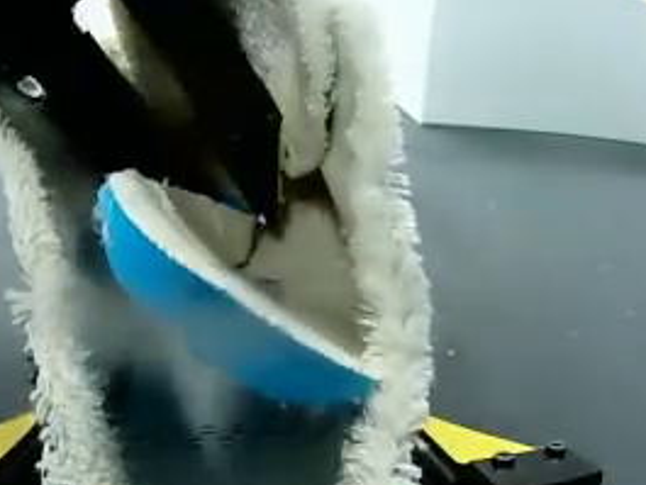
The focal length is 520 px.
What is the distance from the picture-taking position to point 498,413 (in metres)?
0.141

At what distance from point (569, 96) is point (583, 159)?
0.075 metres

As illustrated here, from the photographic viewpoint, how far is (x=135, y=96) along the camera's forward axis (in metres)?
0.127

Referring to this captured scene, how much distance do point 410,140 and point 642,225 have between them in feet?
0.551

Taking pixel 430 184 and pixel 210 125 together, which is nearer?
pixel 210 125

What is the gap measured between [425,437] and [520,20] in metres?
0.365

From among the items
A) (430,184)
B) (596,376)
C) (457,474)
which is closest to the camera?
(457,474)

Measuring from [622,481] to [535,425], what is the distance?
0.034 meters

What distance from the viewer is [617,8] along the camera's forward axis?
0.370 meters

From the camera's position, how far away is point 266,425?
126mm

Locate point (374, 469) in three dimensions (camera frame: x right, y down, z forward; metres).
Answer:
(0.010, 0.039, 0.083)

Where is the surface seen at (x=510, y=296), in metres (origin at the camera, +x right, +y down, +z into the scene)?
(0.076, 0.021, 0.196)

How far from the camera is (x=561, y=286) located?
20.6 centimetres

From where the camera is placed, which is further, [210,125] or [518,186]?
[518,186]

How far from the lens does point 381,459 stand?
3.33 inches

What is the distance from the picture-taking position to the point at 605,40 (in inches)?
15.11

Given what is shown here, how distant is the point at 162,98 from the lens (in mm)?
130

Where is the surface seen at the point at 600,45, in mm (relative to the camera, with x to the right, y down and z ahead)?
(254, -169, 385)

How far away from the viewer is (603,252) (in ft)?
0.780

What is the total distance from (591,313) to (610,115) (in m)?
0.321

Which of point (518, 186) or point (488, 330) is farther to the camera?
point (518, 186)

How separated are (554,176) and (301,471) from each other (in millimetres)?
282

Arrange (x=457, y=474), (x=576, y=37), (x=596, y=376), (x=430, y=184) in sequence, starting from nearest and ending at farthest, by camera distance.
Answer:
(x=457, y=474) < (x=596, y=376) < (x=430, y=184) < (x=576, y=37)
